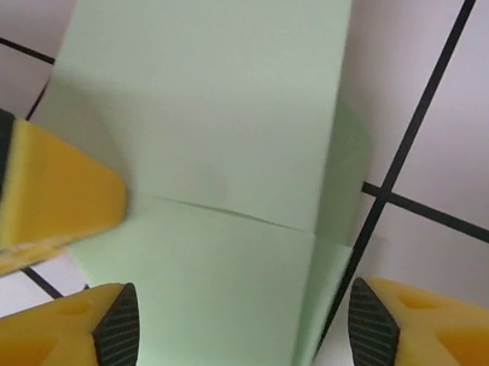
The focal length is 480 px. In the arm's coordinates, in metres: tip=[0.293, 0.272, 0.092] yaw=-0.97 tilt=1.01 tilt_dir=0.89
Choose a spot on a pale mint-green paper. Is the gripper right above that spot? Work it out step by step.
Pale mint-green paper: pixel (198, 68)
Where the gripper would land: (348, 334)
Gap right in the picture ≈ -0.031 m
Gap up in the picture ≈ 0.088 m
Picture right, in the arm's axes = (cos(yaw), sin(yaw)) = (cos(-0.97), sin(-0.97)) = (0.565, -0.825)
Picture up, in the arm's axes = (-sin(yaw), cos(yaw)) = (0.825, 0.565)
Move = gap right × picture right + gap up × picture up = -0.031 × (0.565, -0.825) + 0.088 × (0.825, 0.565) = (0.055, 0.075) m
Goal = tip + move = (0.293, 0.272) + (0.055, 0.075) = (0.348, 0.347) m
Distance to move = √(0.055² + 0.075²) = 0.093 m
Lined up (within 0.02 m)? 0.093 ≥ 0.02, so no
